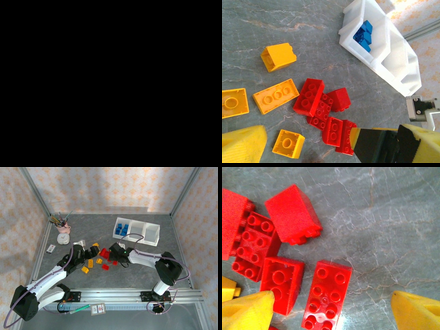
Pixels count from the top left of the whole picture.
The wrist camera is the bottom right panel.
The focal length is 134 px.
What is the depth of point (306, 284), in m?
0.140
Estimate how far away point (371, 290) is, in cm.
12.8
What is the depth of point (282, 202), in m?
0.109
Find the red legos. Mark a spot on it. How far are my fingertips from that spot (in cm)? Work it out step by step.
Where the fingertips would meet: pixel (332, 297), depth ≈ 9.3 cm
Red legos: pixel (326, 296), depth ≈ 11.5 cm
Ahead = object depth - fingertip depth = 11.5 - 9.3 = 2.2 cm
Right of the fingertips ≈ -0.6 cm
Down from the fingertips ≈ 0.7 cm
Distance = √(ahead² + right² + down²) = √(2.2² + (-0.6)² + 0.7²) = 2.4 cm
